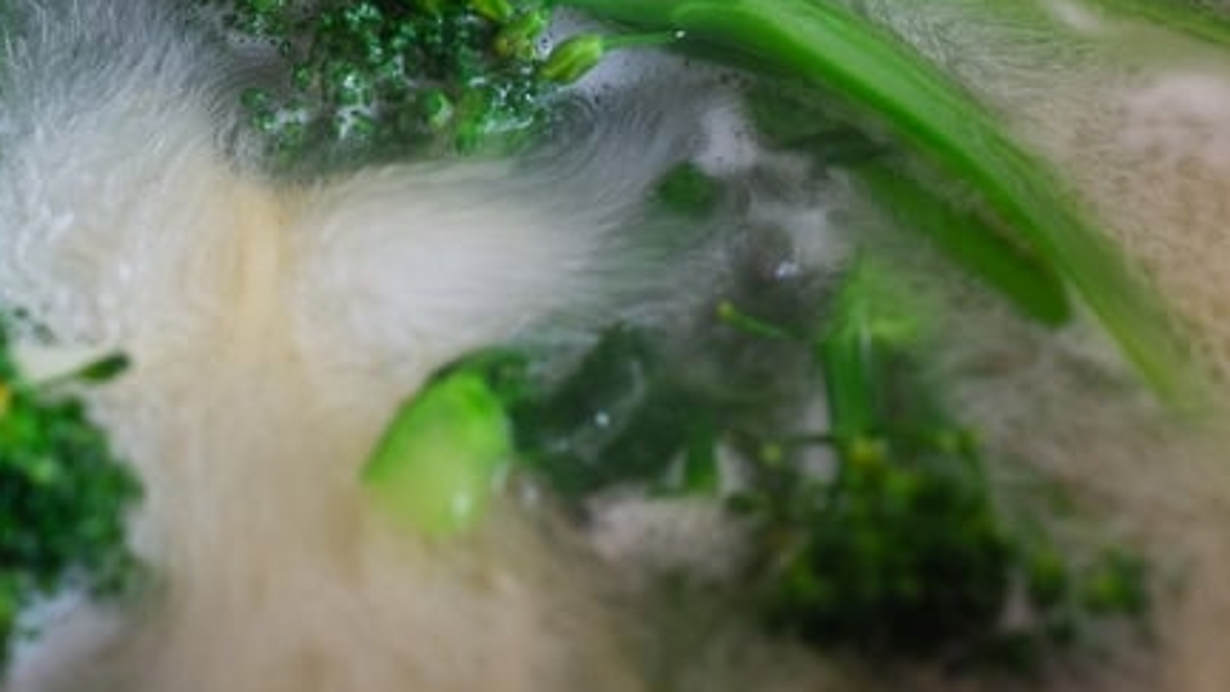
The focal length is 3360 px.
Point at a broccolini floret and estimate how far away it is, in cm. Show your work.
Position in the image: (784, 488)
Endpoints: (419, 391), (1143, 579)
Apparent size = √((1143 - 419)² + (579 - 391)²) = 748 px
Real size ≈ 7.5 cm
Depth = focal length · real size / apparent size = 3360 · 7.5 / 748 = 33.7 cm
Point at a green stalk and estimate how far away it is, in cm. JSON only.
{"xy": [858, 81], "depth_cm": 36.6}
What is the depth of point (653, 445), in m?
0.345
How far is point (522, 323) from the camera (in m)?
0.356
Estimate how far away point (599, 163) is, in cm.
37.1
